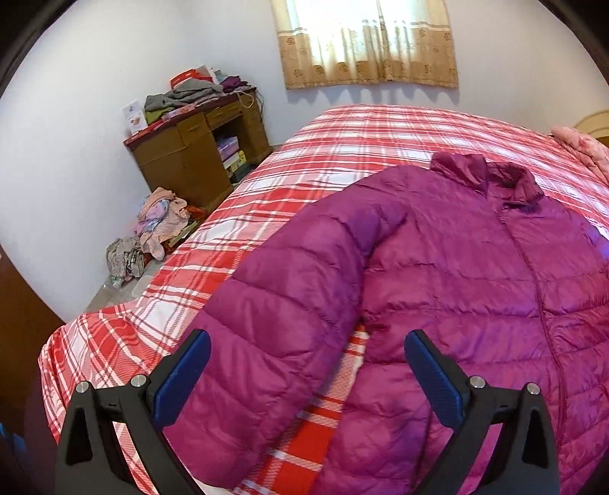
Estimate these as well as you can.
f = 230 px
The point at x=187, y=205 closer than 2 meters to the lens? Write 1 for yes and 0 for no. 1
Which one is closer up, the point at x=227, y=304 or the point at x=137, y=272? the point at x=227, y=304
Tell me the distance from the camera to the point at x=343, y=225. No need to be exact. 0.23 meters
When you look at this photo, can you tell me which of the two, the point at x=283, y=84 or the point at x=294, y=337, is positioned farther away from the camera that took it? the point at x=283, y=84
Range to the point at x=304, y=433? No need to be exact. 0.15 meters
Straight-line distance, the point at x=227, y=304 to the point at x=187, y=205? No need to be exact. 1.60 meters
